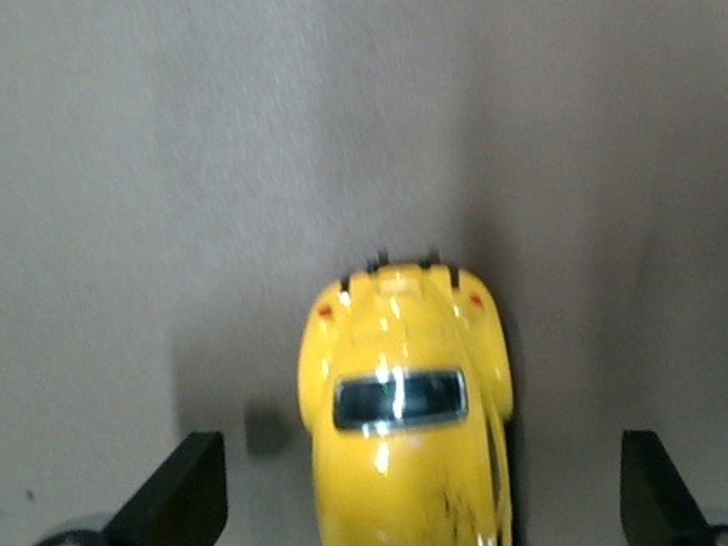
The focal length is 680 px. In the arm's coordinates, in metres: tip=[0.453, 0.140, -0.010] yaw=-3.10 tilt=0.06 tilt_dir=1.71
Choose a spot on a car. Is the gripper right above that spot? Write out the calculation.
Car: at (412, 433)
Going straight down, the gripper lands at: (425, 444)
Gap right in the picture ≈ 0.000 m
Gap up in the picture ≈ 0.021 m
Picture right, in the arm's axes = (cos(yaw), sin(yaw)) = (cos(-3.10), sin(-3.10)) = (-0.999, -0.042)
Picture up, in the arm's axes = (-sin(yaw), cos(yaw)) = (0.042, -0.999)
Move = gap right · picture right + gap up · picture up = 0.000 · (-0.999, -0.042) + 0.021 · (0.042, -0.999) = (0.001, -0.021) m
New position = tip + move = (0.453, 0.140) + (0.001, -0.021) = (0.454, 0.119) m
Length of the move = √(0.001² + (-0.021)²) = 0.021 m
Lined up (within 0.02 m)? 0.021 ≥ 0.02, so no
